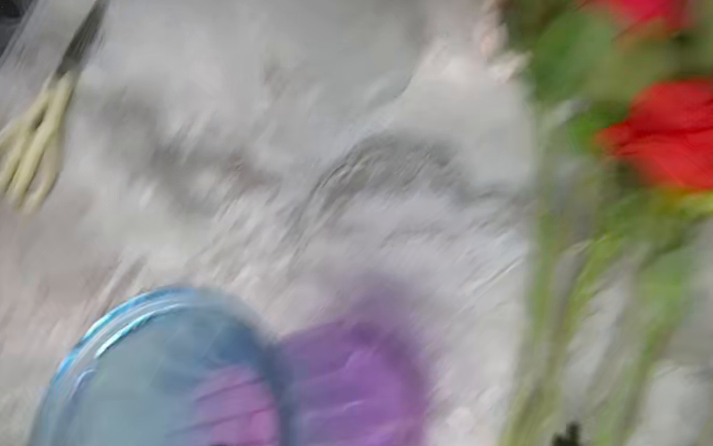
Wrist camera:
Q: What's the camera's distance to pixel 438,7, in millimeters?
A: 467 mm
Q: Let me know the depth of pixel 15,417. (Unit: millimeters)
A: 502 mm
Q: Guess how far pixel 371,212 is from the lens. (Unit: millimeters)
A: 447 mm
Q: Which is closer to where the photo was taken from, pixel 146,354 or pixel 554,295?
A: pixel 146,354
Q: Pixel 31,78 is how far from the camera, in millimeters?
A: 583 mm
